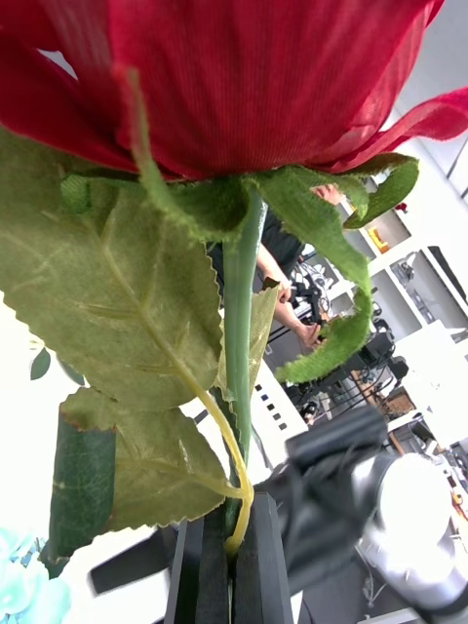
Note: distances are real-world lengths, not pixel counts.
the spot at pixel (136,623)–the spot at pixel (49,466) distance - 7.4 in.
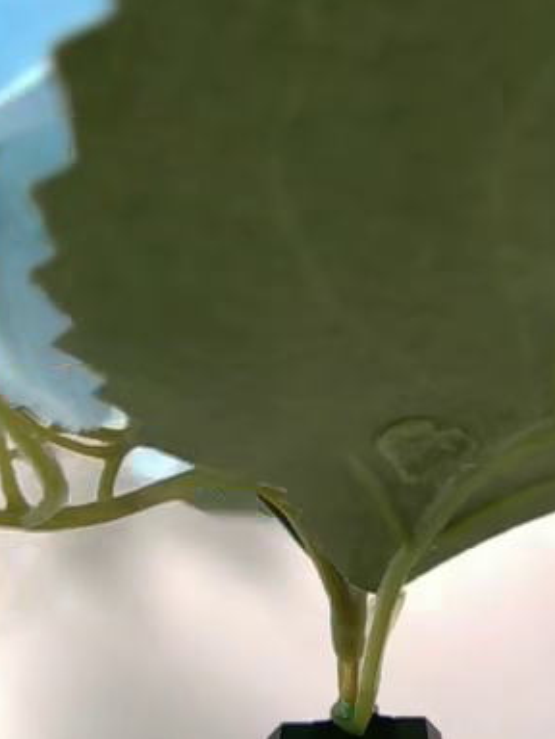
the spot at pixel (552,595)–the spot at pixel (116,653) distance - 7.7 in.
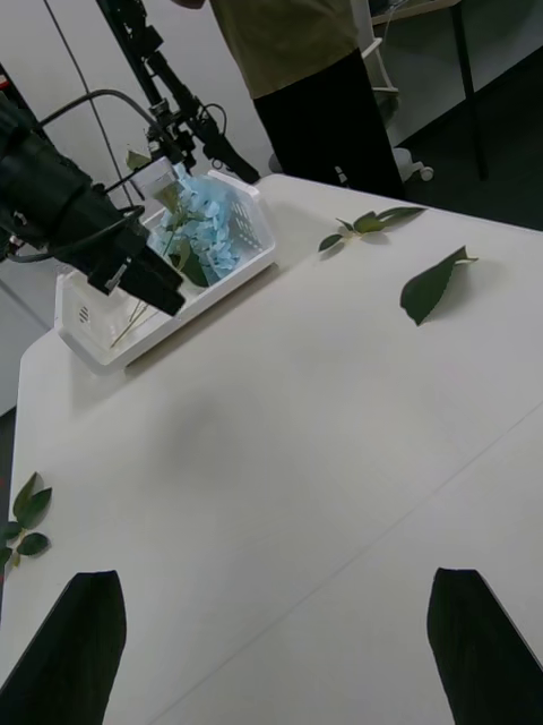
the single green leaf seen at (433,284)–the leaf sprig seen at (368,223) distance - 8.7 in.
